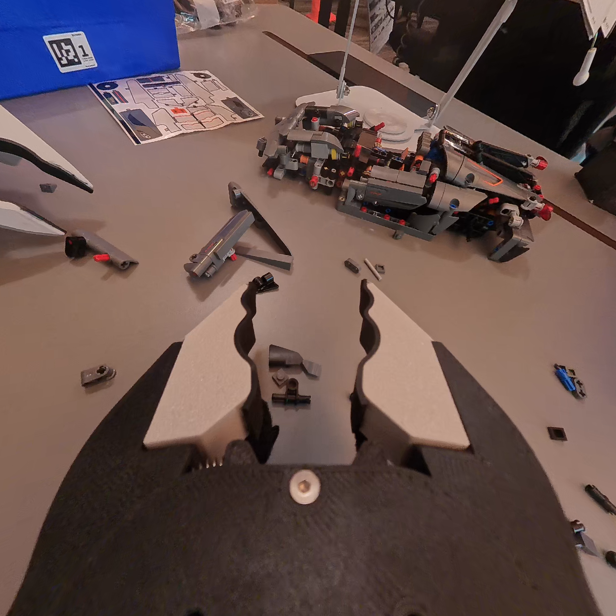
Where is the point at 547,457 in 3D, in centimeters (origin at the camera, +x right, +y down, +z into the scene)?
(15.5, 9.7, 16.7)

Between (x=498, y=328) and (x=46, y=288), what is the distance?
341 mm

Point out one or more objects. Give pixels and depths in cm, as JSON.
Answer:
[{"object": "blue box", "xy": [86, 43], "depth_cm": 28.8}]

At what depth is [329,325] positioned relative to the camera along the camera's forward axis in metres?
0.195

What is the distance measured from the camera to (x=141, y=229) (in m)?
0.215

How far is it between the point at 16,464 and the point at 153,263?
135mm

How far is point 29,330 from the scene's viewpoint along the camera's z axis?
16.1cm

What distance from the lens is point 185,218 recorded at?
0.749ft

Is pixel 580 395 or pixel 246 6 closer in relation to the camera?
pixel 580 395

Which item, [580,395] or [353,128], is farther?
[353,128]

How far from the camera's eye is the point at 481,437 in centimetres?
6.2

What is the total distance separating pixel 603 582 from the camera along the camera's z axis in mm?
137

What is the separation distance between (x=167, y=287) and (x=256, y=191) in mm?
136

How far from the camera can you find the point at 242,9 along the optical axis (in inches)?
18.78

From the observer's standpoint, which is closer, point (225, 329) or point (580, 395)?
point (225, 329)

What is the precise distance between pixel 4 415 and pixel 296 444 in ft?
0.514

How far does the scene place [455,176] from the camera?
22.7 centimetres

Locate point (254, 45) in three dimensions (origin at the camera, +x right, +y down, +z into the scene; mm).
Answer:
(-95, -470, 462)
